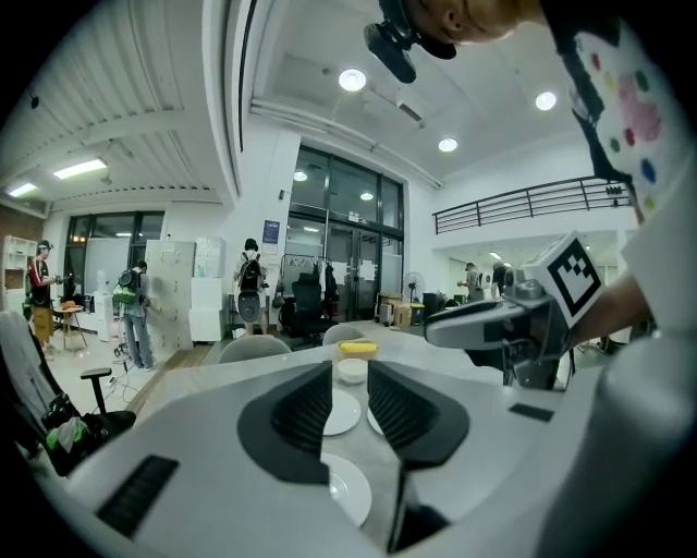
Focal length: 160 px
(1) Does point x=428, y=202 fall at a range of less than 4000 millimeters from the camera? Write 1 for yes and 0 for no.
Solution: 0
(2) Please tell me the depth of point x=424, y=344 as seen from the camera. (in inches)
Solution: 30.9 inches.
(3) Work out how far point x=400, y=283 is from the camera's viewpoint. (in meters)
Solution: 4.740 meters.
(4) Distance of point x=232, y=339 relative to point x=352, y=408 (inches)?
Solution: 107.5 inches.
